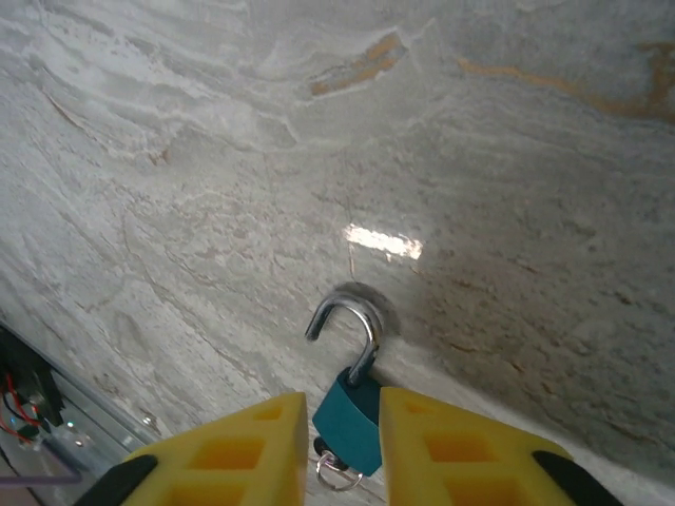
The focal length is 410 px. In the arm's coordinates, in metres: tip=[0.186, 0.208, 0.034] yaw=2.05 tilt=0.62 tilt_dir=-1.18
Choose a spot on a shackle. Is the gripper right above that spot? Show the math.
Shackle: at (353, 316)
Spot straight below the gripper: (390, 360)
Gap right in the image ≈ -0.011 m
Gap up in the image ≈ 0.009 m
Image right, in the arm's axes = (cos(yaw), sin(yaw)) = (cos(2.05), sin(2.05)) = (-0.461, 0.887)
Image up, in the arm's axes = (-sin(yaw), cos(yaw)) = (-0.887, -0.461)
Move = gap right * image right + gap up * image up = -0.011 * (-0.461, 0.887) + 0.009 * (-0.887, -0.461) = (-0.003, -0.014) m
Goal = tip + move = (0.186, 0.208) + (-0.003, -0.014) = (0.183, 0.194) m
Distance to move = sqrt((-0.003)^2 + (-0.014)^2) = 0.014 m
Lined up (within 0.02 m)? 0.014 < 0.02, so yes
